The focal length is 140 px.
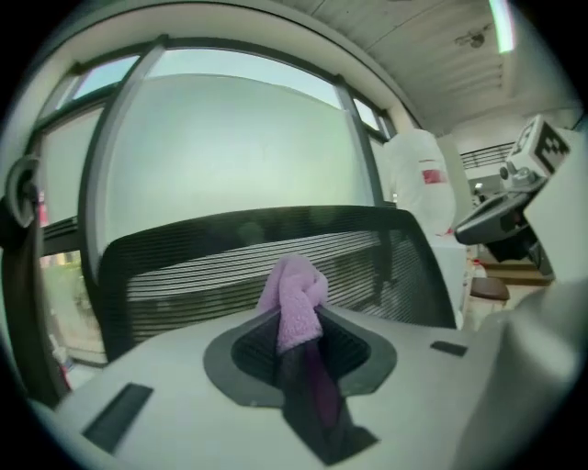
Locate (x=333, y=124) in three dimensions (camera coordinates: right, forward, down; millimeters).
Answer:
(324, 955, -916)

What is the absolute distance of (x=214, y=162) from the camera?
0.56m

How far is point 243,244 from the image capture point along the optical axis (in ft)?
0.43

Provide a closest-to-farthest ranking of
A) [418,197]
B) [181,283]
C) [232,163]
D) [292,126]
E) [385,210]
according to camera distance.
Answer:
[181,283]
[385,210]
[418,197]
[232,163]
[292,126]

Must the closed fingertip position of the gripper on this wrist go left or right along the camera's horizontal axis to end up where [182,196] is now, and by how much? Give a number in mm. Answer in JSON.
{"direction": "left", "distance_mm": 500}

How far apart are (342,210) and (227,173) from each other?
2.040ft

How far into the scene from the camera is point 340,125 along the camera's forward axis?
39.17 inches

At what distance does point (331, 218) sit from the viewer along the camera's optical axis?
15.9cm

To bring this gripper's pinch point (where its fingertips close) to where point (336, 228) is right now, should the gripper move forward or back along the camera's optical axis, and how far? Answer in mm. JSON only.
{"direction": "forward", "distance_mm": 50}

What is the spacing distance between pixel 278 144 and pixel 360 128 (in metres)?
0.86

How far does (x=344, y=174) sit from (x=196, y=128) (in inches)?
38.90

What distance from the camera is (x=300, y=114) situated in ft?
2.63

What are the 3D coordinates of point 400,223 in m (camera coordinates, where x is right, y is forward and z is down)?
(0.197, 0.223, -0.019)

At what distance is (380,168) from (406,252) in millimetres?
1446

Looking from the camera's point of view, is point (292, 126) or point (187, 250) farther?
point (292, 126)

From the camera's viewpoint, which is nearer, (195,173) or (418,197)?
(418,197)

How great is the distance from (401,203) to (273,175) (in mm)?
650

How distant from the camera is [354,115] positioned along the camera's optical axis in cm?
100.9

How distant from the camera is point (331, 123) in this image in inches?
37.00

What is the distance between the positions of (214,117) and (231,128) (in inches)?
4.79

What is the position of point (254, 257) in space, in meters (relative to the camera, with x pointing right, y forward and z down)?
(-0.041, 0.132, 0.024)

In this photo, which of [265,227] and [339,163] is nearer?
[265,227]

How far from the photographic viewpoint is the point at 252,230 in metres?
0.13

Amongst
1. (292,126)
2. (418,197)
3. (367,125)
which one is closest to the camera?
(418,197)

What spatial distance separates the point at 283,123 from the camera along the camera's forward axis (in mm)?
736

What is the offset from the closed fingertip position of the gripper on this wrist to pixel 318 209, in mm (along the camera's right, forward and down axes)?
(19, 46, -81)

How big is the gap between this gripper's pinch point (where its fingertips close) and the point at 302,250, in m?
0.05
